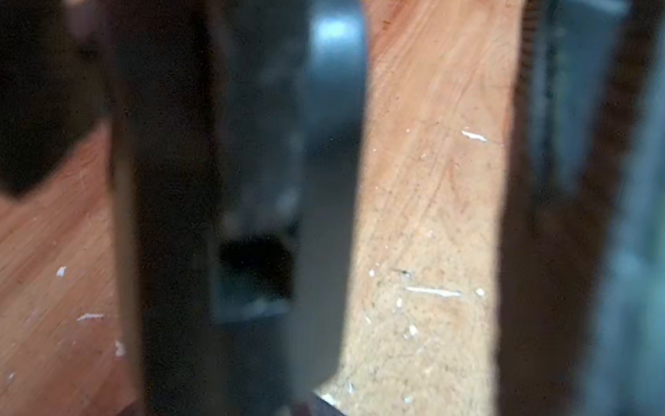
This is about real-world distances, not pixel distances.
So how far is pixel (118,396) from pixel (379,223)? Answer in a sentence.
The distance is about 0.131 meters.
I need to know which of pixel (379,223) and pixel (101,341) is farther from the camera. Answer in a sentence.
Pixel (379,223) is deeper.
dist pixel (11,337) to pixel (5,318)? Tell me briefly.
About 0.009 meters.
between pixel (437,221) and pixel (5,318) which is further from camera
Answer in a sentence.
Pixel (437,221) sits farther back.
